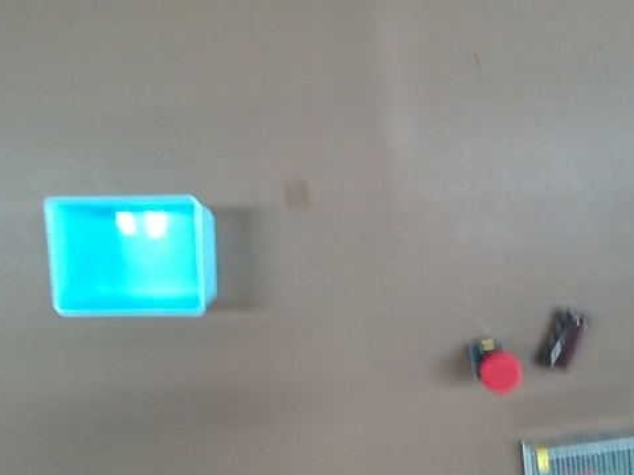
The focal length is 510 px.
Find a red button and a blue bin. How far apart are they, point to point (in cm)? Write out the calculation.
Red button: at (500, 369), depth: about 48.1 cm
Blue bin: at (127, 256), depth: about 54.9 cm
Gap across the image: about 39.7 cm
Depth gap = 54.9 - 48.1 = 6.8 cm
Distance = sqrt(gap across the image^2 + depth gap^2) = sqrt(39.7^2 + 6.8^2) = 40.3 cm
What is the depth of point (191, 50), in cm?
52.3
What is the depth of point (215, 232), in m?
0.54
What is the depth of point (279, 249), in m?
0.55
